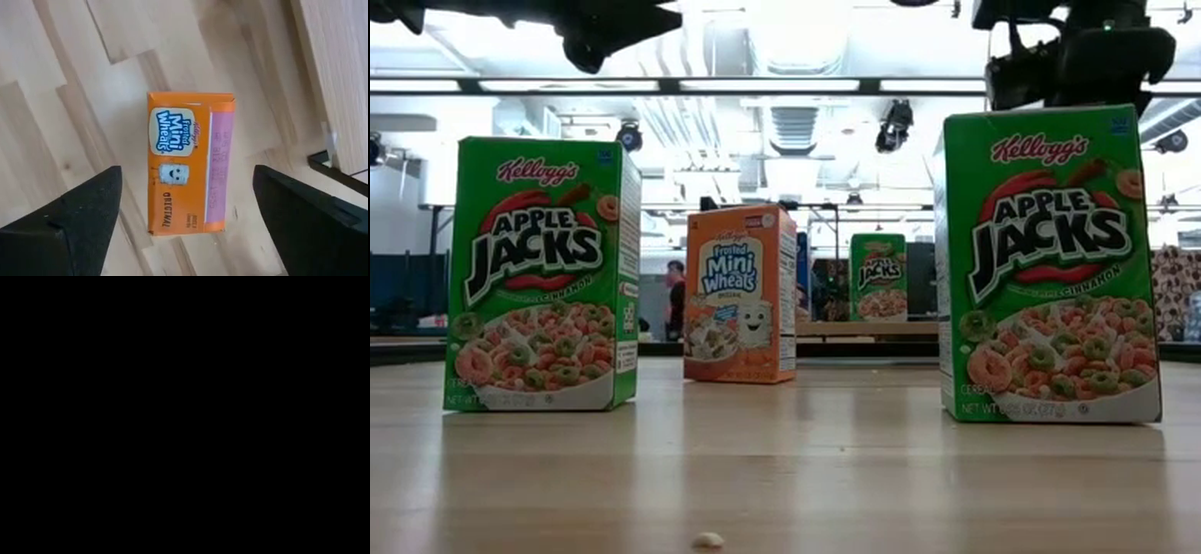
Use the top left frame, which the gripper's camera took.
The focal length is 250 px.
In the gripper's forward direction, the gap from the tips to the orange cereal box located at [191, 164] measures 0.3 in.
